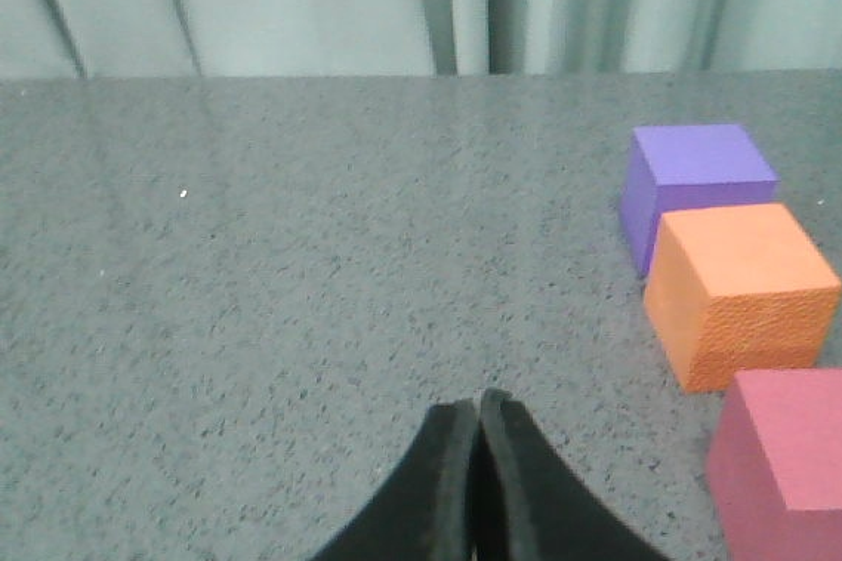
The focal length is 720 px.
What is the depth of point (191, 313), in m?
0.384
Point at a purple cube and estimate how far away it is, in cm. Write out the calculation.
Location: (682, 166)
Edges: (621, 212), (749, 137)
Span in the image = sqrt((749 - 621)^2 + (212 - 137)^2) = 148 px
True span: about 8.0 cm
Depth = focal length * true span / span in the image = 720 * 8.0 / 148 = 38.9 cm
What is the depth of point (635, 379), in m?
0.346
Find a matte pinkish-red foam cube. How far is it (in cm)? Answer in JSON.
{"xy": [826, 462], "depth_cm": 23.8}
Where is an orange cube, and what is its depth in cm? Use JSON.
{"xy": [742, 293], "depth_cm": 30.3}
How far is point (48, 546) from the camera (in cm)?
28.1
